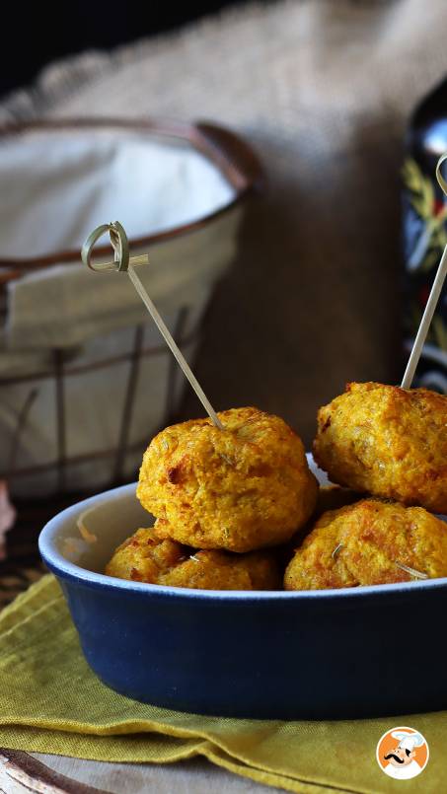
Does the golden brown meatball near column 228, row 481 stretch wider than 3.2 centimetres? Yes
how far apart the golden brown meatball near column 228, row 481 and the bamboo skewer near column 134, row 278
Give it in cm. 5.4 centimetres
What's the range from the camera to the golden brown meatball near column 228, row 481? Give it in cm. 39.2 centimetres
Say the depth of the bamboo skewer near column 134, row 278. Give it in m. 0.400 metres
